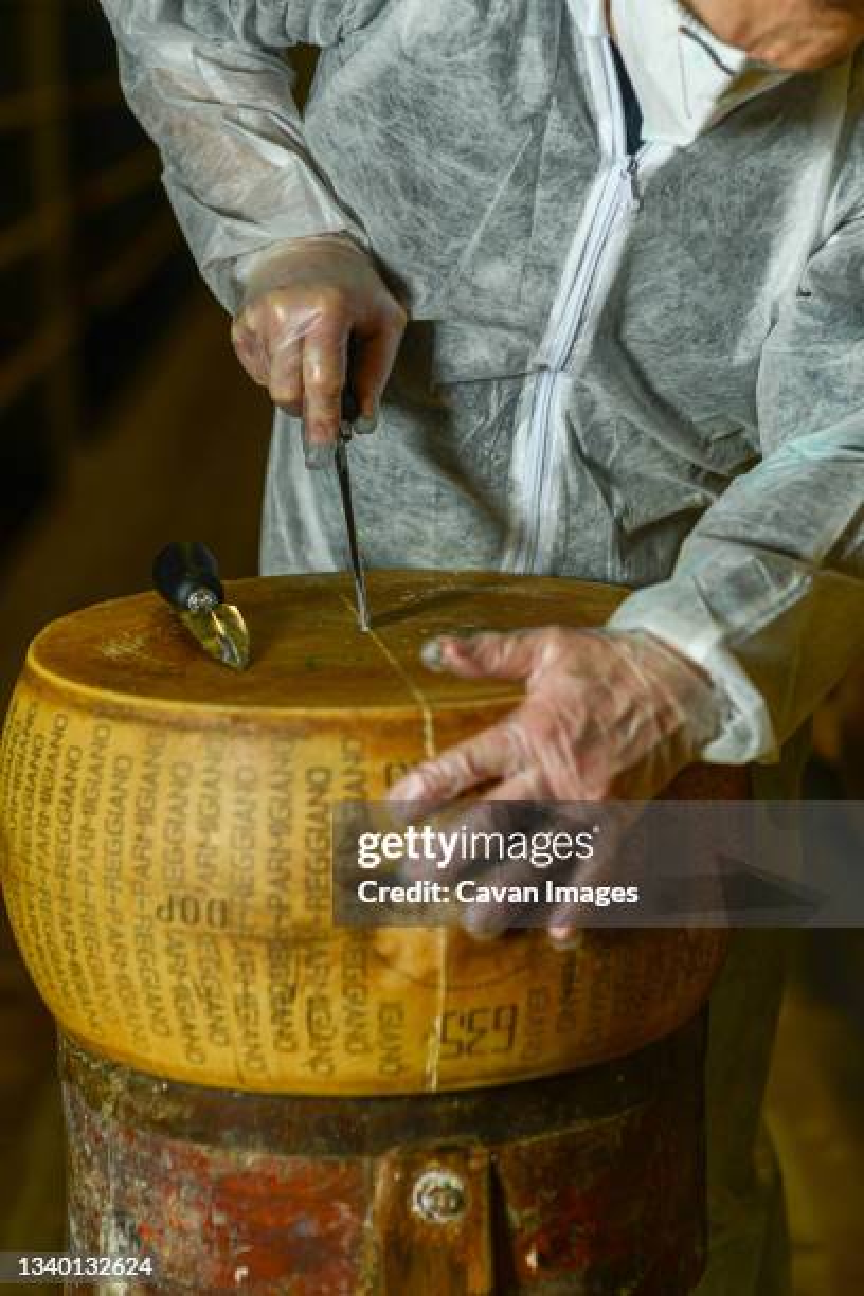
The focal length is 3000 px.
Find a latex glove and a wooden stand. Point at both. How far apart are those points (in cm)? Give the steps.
Latex glove: pixel (570, 721), depth ≈ 169.1 cm
Wooden stand: pixel (399, 1184), depth ≈ 171.5 cm
Difference across the image ≈ 28.3 cm
Depth difference = 171.5 - 169.1 = 2.4 cm
Straight-line distance = √(difference across the image² + depth difference²) = √(28.3² + 2.4²) = 28.4 cm
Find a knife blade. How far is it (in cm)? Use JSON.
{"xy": [350, 511], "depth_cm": 192.5}
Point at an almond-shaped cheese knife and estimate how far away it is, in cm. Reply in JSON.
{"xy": [202, 602], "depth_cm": 185.4}
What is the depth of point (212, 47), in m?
2.076
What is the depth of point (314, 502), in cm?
221.9
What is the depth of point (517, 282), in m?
1.994
